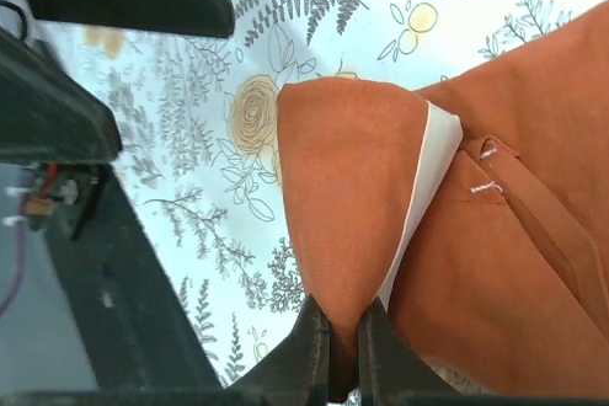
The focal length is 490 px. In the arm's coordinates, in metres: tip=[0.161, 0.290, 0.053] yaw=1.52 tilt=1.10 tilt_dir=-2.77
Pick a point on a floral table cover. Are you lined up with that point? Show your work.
Floral table cover: pixel (405, 14)
Where the gripper would land, going straight down: (384, 303)
Gap right in the picture ~ -0.002 m
Gap up in the picture ~ 0.111 m
Picture right, in the arm's axes = (cos(yaw), sin(yaw)) = (cos(1.52), sin(1.52)) = (0.051, 0.999)
Picture up, in the arm's axes = (-sin(yaw), cos(yaw)) = (-0.999, 0.051)
Move = gap right * picture right + gap up * picture up = -0.002 * (0.051, 0.999) + 0.111 * (-0.999, 0.051) = (-0.111, 0.004) m
Target = tip + move = (0.161, 0.290) + (-0.111, 0.004) = (0.050, 0.294) m
Distance to move = sqrt((-0.111)**2 + 0.004**2) = 0.111 m
Lined up (within 0.02 m)? 0.111 >= 0.02, so no
